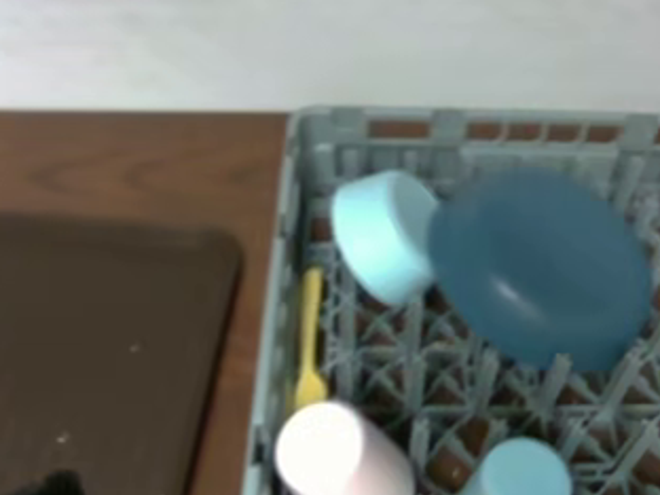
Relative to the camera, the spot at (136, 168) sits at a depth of 75.8 cm.
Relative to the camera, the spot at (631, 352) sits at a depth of 49.7 cm.
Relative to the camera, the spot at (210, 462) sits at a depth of 54.0 cm.
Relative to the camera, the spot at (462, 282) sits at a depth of 51.6 cm.
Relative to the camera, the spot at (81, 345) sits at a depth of 61.4 cm.
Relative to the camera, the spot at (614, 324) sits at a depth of 50.0 cm.
